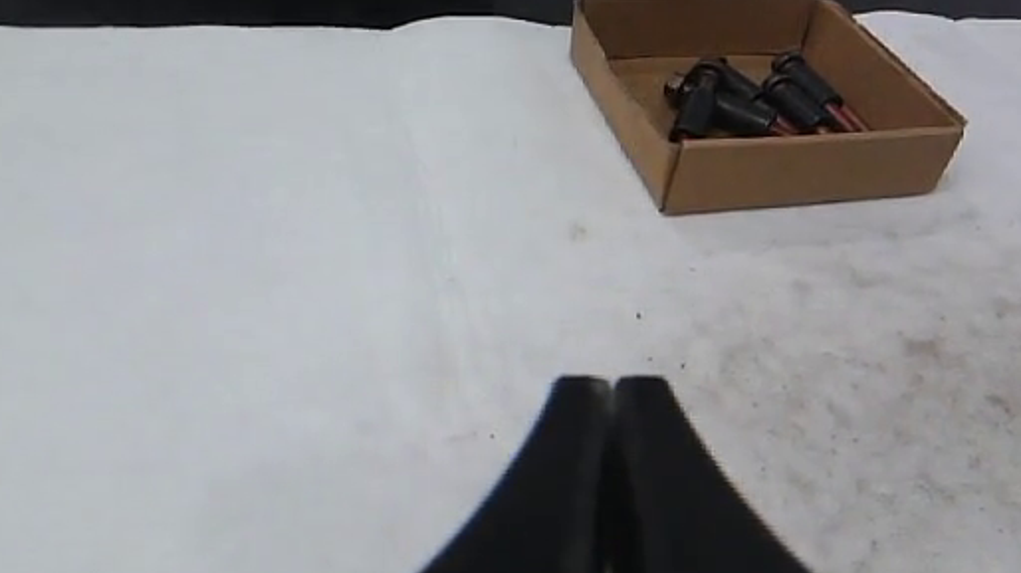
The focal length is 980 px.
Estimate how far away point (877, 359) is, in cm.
38.8
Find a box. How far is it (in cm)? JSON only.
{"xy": [635, 38], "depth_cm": 55.9}
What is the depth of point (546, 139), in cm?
48.1
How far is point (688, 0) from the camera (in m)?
0.560
